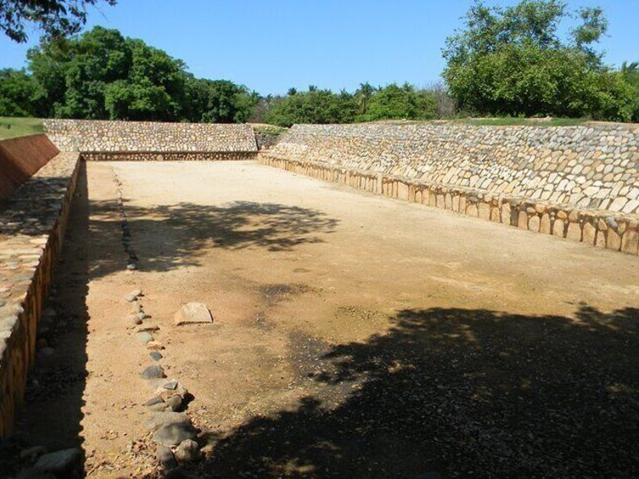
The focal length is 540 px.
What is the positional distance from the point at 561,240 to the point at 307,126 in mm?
21137

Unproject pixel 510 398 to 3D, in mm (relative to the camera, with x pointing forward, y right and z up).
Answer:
(3561, 1263, -1049)

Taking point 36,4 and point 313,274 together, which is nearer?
point 313,274

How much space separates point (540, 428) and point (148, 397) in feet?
7.95

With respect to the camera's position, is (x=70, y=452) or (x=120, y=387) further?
(x=120, y=387)

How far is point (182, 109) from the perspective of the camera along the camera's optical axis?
1689 inches

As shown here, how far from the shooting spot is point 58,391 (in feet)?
11.6

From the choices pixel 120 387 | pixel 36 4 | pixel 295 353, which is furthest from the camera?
pixel 36 4

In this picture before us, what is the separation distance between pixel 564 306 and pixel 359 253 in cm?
307

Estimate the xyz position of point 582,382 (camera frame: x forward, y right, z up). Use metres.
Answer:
(3.80, 1.86, -1.01)

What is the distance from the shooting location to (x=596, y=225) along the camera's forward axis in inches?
348

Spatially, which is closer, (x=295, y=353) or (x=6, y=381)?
(x=6, y=381)

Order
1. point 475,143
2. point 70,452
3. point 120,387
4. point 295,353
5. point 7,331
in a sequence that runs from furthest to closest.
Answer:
point 475,143
point 295,353
point 120,387
point 7,331
point 70,452

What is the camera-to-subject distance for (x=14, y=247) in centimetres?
510

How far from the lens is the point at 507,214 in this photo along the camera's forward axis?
10889mm

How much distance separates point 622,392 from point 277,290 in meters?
3.47

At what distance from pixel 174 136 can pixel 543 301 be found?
95.7ft

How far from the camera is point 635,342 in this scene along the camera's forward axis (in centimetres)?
459

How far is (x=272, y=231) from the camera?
9.75 m

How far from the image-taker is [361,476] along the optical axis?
8.96 feet

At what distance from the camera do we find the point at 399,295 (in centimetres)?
586

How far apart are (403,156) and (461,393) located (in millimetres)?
14330

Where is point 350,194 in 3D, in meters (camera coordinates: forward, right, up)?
(15.90, 0.93, 1.33)
